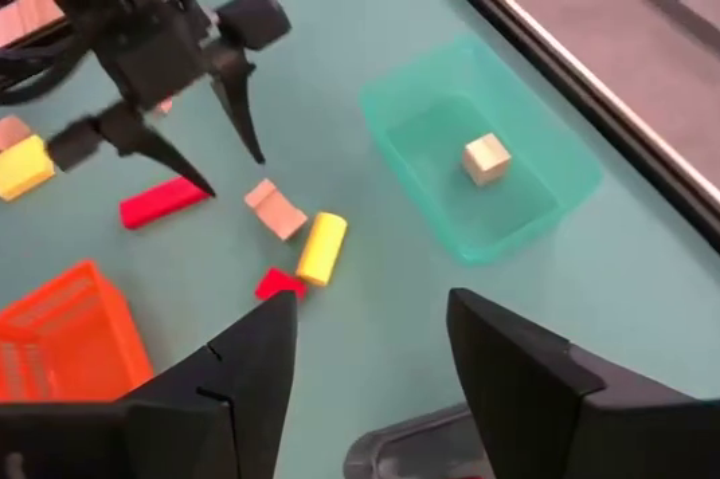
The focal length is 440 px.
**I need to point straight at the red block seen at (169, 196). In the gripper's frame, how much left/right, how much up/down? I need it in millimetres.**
The alignment correction needed for the red block seen at (169, 196) in the gripper frame is 187 millimetres left and 59 millimetres down.

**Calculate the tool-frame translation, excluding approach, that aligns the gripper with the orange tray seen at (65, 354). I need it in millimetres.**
The gripper should go 273 millimetres left and 190 millimetres down.

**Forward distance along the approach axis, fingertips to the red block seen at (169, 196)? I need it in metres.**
0.339 metres.

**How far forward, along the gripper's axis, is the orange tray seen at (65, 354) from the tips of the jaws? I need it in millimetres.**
About 251 millimetres along the axis.

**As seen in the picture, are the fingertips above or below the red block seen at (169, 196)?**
In the picture, the fingertips are below the red block seen at (169, 196).

